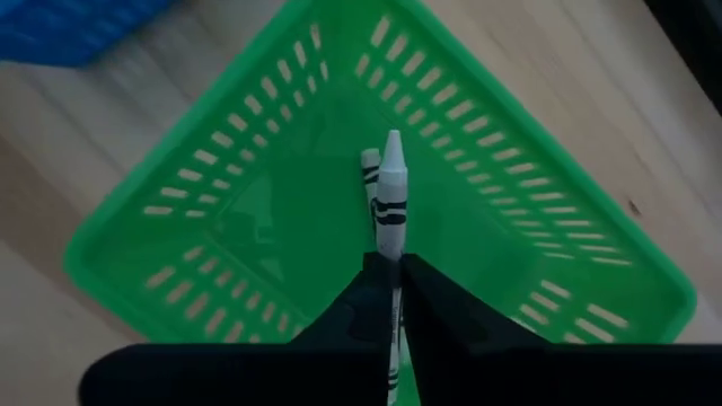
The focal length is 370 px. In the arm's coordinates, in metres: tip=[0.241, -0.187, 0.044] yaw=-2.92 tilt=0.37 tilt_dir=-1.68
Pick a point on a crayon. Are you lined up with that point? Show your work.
Crayon: at (390, 192)
Spot straight below the gripper: (375, 248)
Offset right in the picture ≈ -0.004 m
Offset up in the picture ≈ 0.021 m
Picture right, in the arm's axes = (cos(yaw), sin(yaw)) = (cos(-2.92), sin(-2.92)) = (-0.976, -0.220)
Picture up, in the arm's axes = (-sin(yaw), cos(yaw)) = (0.220, -0.976)
Move = offset right * picture right + offset up * picture up = -0.004 * (-0.976, -0.220) + 0.021 * (0.220, -0.976) = (0.009, -0.020) m
Goal = tip + move = (0.241, -0.187) + (0.009, -0.020) = (0.250, -0.207) m
Length of the move = sqrt(0.009^2 + (-0.020)^2) = 0.022 m
Lined up (within 0.02 m)? 0.022 >= 0.02, so no
